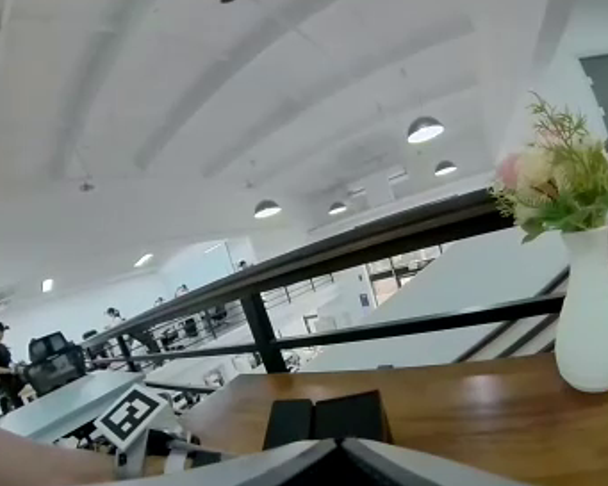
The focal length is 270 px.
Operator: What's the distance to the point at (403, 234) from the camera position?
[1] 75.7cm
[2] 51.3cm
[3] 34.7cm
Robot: 2
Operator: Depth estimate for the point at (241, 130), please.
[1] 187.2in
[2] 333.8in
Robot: 1
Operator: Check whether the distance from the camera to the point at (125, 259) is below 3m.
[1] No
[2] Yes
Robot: 1
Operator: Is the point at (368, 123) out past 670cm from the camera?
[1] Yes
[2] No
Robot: 2
